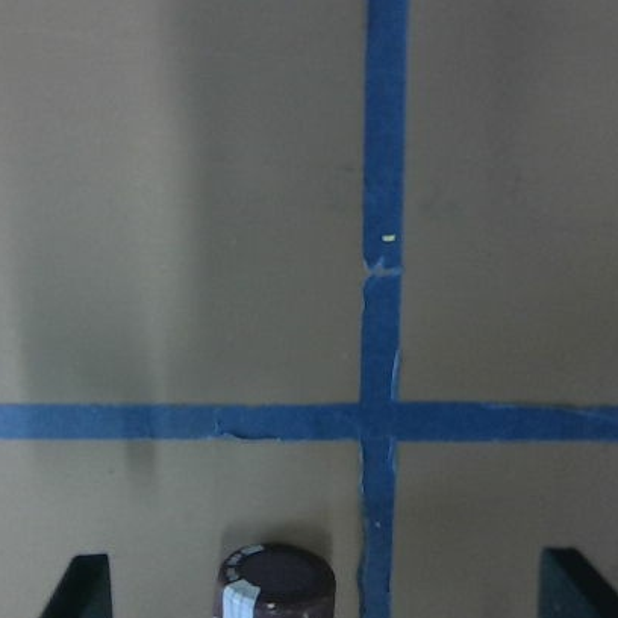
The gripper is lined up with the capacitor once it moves 1.0 cm to the left and 0.9 cm down.
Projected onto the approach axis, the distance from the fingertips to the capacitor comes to 0.8 cm.
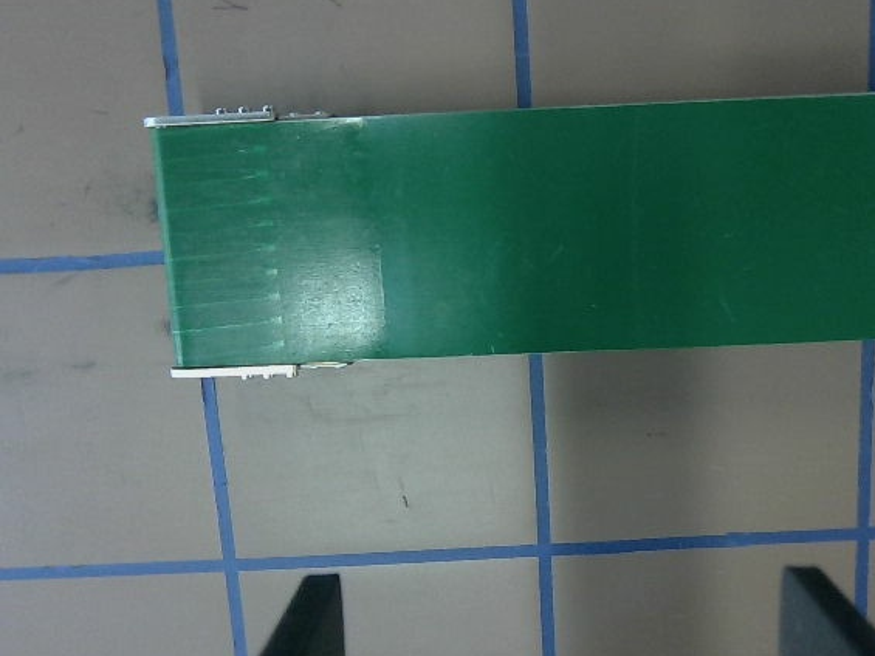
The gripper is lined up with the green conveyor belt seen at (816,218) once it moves 18.0 cm to the right and 9.6 cm up.
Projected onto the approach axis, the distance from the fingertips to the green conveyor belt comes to 28.6 cm.
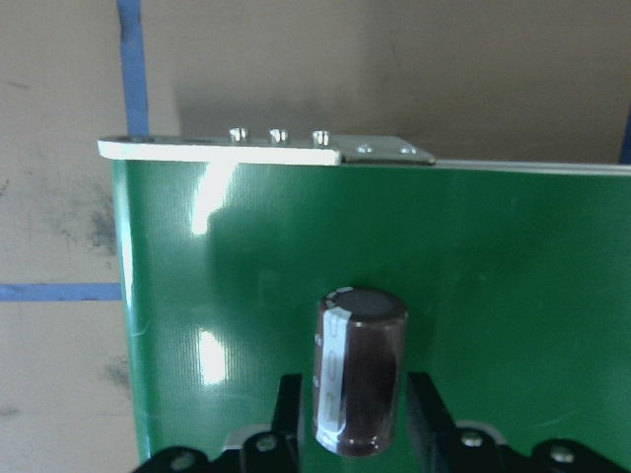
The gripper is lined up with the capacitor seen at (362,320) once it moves 0.2 cm to the right and 3.2 cm up.
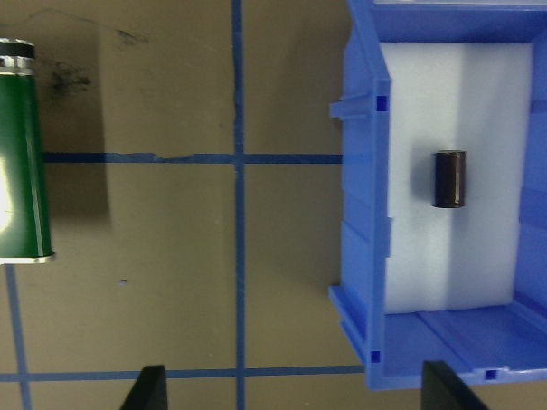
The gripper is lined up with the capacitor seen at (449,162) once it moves 16.6 cm to the right and 8.8 cm up.
